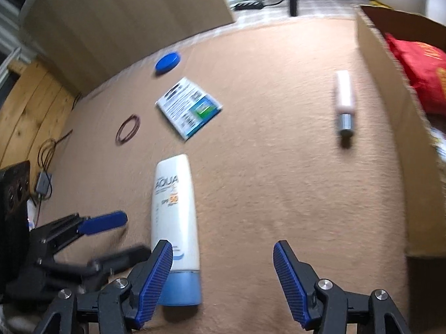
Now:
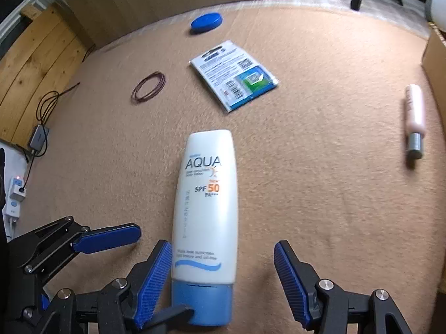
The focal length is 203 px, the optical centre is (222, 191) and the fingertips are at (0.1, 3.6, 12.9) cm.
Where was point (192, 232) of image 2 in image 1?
[161, 234]
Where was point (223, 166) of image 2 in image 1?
[180, 182]
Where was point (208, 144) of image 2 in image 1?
[169, 167]
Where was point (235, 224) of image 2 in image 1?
[193, 224]
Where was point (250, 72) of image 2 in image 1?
[200, 103]
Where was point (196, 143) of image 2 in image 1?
[161, 168]
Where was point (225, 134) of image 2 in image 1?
[182, 157]
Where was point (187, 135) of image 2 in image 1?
[157, 164]
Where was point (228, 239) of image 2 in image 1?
[187, 235]
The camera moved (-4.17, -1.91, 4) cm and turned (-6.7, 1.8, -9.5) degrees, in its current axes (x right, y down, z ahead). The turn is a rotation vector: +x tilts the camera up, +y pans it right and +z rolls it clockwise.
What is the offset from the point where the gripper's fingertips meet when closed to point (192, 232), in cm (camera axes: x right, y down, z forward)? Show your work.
Same point in image 1: (161, 234)
Lens distortion: small
Without the rotation = (161, 234) rotated by (6.7, -1.8, 9.5) degrees = (151, 199)
Parallax in x = 151 - 192 = -41 px
Pixels from centre = 151 - 222 = -71 px
Depth = (focal length * move right - pixels from centre * move ahead) / parallax = (203 * (-4.17) - (-71) * 4) / (-41) = (-846.51 - (-284)) / (-41) = -562.51 / (-41) = 13.7 cm
Right of the camera = (x - centre x) * depth / focal length = (192 - 222) * 13.7 / 203 = -2.0 cm
Down from the camera = (y - centre y) * depth / focal length = (232 - 191) * 13.7 / 203 = 2.8 cm
Offset = (right, down, depth) - fingertips = (-2.0, 2.8, 13.7) - (0.1, 3.6, 12.9) = (-2.1, -0.8, 0.8) cm
Is that point where the fingertips would close? maybe
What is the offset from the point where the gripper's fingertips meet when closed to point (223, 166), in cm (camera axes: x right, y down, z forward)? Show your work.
Same point in image 1: (180, 182)
Lens distortion: small
Without the rotation = (180, 182) rotated by (6.7, -1.8, 9.5) degrees = (177, 150)
Parallax in x = 177 - 223 = -46 px
Pixels from centre = 177 - 222 = -45 px
Depth = (focal length * move right - pixels from centre * move ahead) / parallax = (203 * (-4.17) - (-45) * 4) / (-46) = (-846.51 - (-180)) / (-46) = -666.51 / (-46) = 14.5 cm
Right of the camera = (x - centre x) * depth / focal length = (223 - 222) * 14.5 / 203 = 0.1 cm
Down from the camera = (y - centre y) * depth / focal length = (166 - 191) * 14.5 / 203 = -1.8 cm
Offset = (right, down, depth) - fingertips = (0.1, -1.8, 14.5) - (0.1, 3.6, 12.9) = (0.0, -5.4, 1.6) cm
Is that point where the fingertips would close? no
